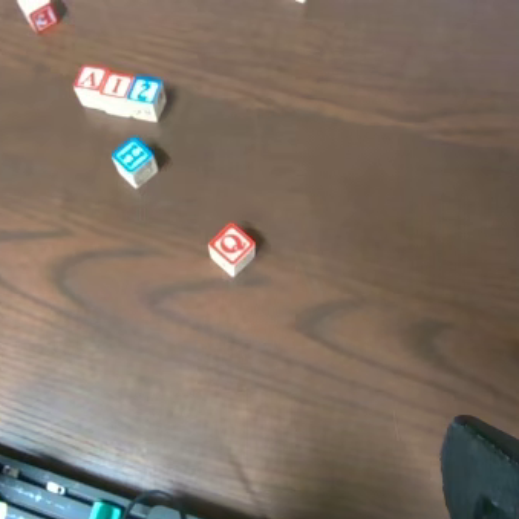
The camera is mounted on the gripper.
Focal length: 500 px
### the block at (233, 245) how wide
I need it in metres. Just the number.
0.038

